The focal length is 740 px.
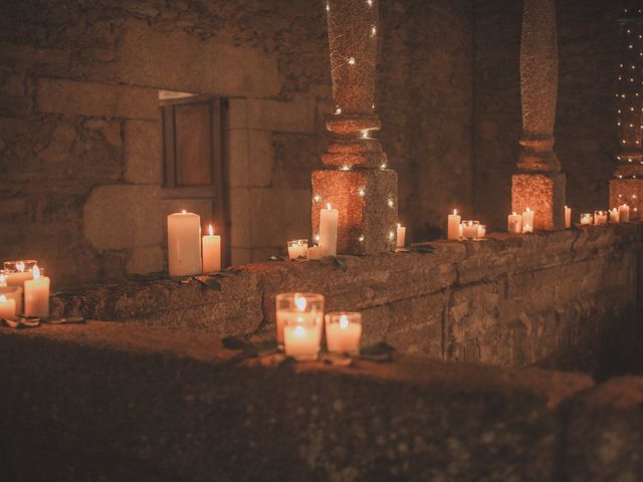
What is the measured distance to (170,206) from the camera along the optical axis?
6449mm

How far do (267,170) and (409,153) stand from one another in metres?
2.12

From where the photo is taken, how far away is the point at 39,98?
14.8ft

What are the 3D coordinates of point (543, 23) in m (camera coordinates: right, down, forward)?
(1.69, -1.66, 5.69)

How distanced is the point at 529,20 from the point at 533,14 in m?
0.05

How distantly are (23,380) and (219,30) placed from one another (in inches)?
161

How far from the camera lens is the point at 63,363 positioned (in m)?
1.96

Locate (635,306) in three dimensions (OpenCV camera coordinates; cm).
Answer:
(280, 59, 664)

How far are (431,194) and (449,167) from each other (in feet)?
1.78

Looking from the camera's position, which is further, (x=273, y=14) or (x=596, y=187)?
(x=596, y=187)

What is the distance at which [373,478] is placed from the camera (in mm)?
1607

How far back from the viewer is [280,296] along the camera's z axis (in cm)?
198

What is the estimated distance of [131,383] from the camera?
1857 mm

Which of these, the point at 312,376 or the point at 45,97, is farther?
the point at 45,97

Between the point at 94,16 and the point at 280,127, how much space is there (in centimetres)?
182

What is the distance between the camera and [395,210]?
13.7ft

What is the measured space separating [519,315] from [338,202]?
177cm

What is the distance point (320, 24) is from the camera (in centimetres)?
638

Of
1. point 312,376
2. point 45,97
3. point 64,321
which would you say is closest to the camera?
point 312,376

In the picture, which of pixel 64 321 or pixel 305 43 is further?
pixel 305 43

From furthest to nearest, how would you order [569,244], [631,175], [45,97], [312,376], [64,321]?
[631,175] > [569,244] > [45,97] > [64,321] > [312,376]

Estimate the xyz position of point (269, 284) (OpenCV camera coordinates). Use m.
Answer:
(-0.23, 0.19, 3.26)

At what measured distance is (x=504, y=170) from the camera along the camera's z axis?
8.67 meters
